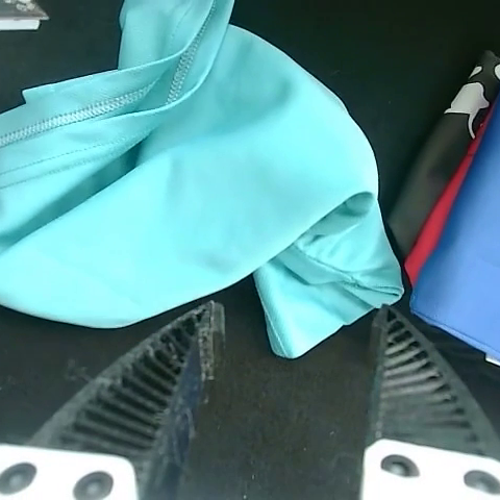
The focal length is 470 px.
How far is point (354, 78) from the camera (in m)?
0.297
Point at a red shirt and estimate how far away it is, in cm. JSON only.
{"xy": [441, 219], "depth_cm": 26.6}
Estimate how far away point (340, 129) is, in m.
0.230
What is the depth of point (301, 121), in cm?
23.2
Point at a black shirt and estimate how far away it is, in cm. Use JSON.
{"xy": [430, 168], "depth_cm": 28.3}
